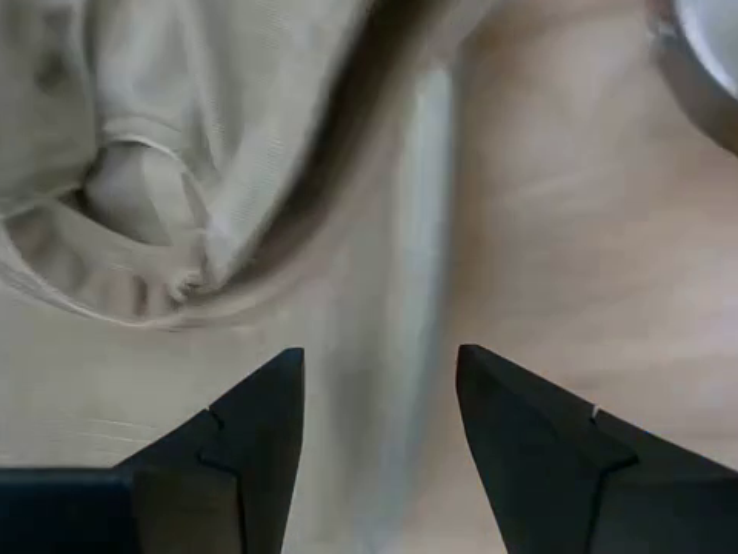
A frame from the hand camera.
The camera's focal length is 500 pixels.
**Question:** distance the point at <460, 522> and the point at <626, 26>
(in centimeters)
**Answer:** 12.7

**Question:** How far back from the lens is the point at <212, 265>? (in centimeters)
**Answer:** 14.2

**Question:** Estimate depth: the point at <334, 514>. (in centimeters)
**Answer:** 14.5

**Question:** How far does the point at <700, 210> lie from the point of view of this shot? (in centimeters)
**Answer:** 11.2

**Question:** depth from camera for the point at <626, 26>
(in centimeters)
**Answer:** 11.5

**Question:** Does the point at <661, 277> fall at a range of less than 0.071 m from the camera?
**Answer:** No

